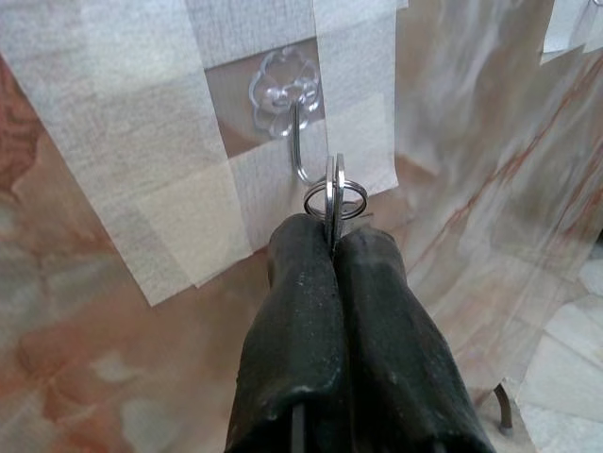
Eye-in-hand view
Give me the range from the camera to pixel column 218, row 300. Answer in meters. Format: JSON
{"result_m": 0.128}
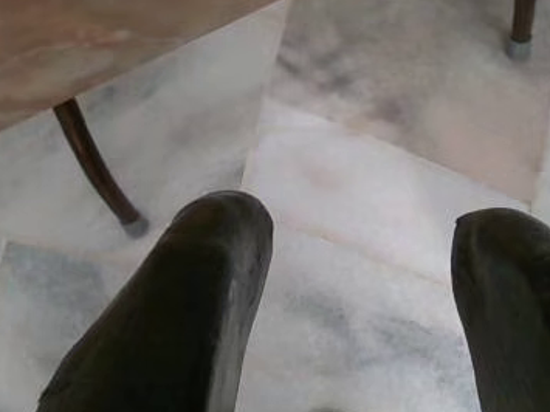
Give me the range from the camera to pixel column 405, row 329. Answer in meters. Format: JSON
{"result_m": 0.650}
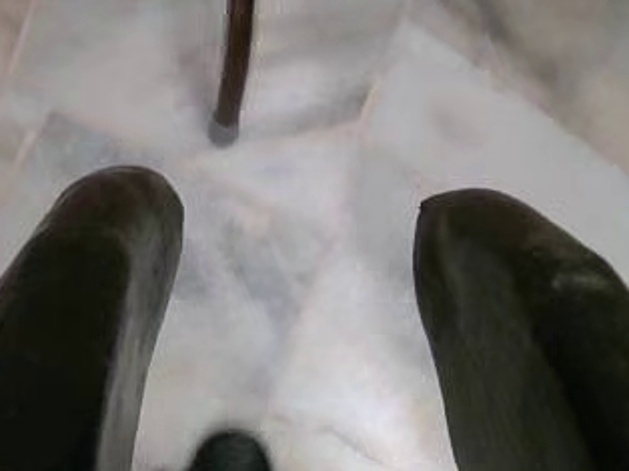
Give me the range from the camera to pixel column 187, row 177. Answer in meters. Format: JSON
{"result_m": 0.681}
